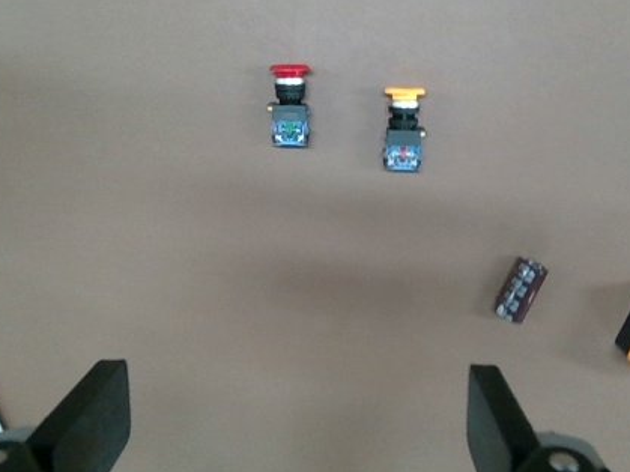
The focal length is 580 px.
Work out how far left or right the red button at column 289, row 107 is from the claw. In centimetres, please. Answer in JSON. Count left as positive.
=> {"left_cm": 3.5}
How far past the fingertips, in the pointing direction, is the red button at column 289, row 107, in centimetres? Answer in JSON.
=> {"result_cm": 40.1}
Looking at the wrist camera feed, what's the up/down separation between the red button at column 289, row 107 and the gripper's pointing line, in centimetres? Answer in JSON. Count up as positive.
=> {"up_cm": 7.1}
